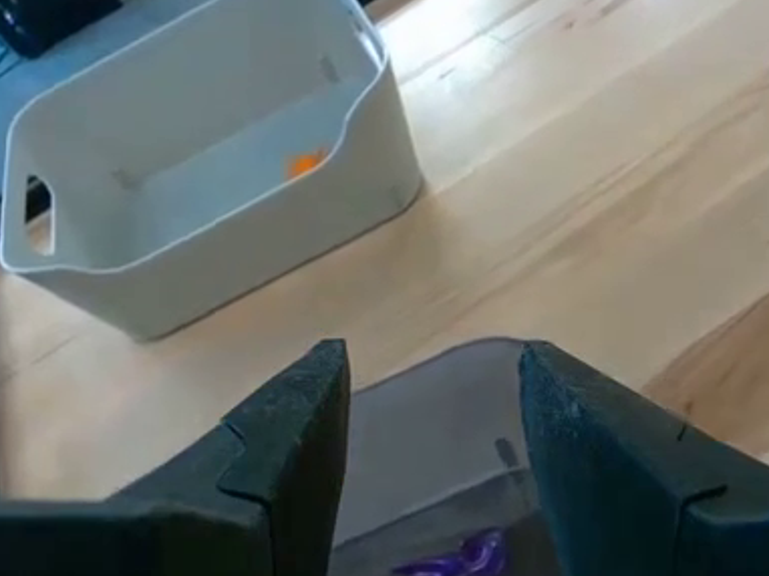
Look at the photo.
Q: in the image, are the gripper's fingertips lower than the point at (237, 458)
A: no
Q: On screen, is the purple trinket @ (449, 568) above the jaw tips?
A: no
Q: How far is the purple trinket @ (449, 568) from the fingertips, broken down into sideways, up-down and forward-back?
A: 1.4 centimeters to the right, 12.2 centimeters down, 7.9 centimeters forward
